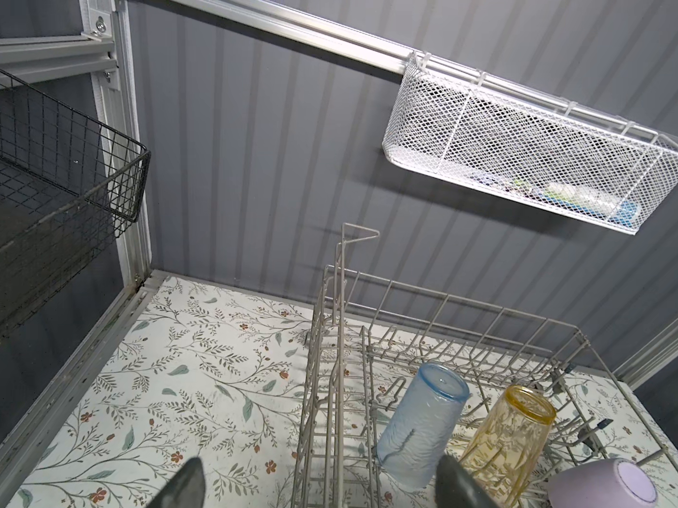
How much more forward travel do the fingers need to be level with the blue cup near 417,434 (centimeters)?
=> about 22.6 centimeters
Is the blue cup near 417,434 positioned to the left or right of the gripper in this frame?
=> right
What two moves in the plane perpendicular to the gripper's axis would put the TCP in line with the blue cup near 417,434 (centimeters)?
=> right 12.5 centimeters / down 25.3 centimeters
